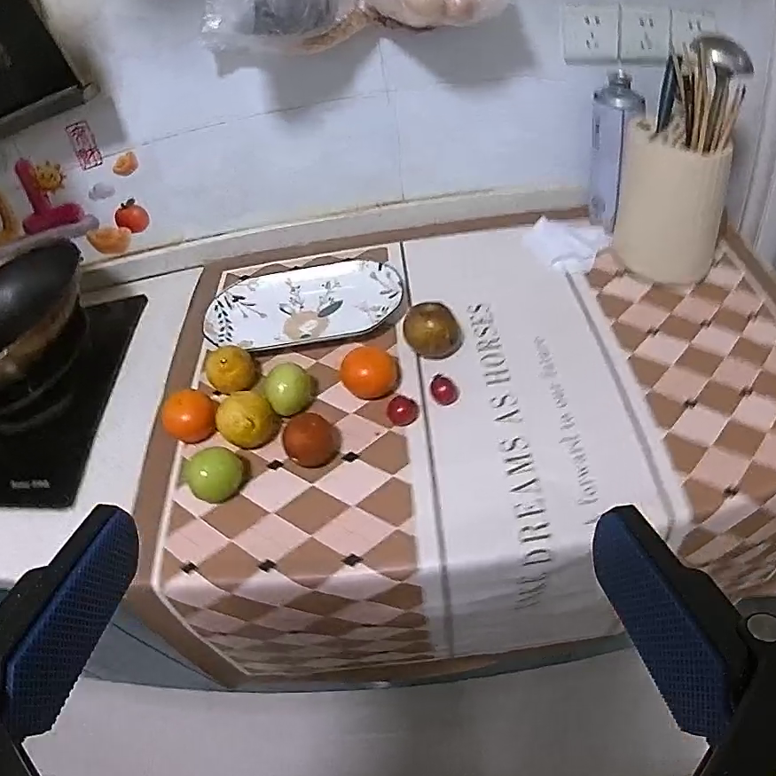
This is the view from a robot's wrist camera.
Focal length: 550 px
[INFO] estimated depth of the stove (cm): 63.2
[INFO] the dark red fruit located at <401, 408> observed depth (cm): 58.6
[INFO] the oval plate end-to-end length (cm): 27.7
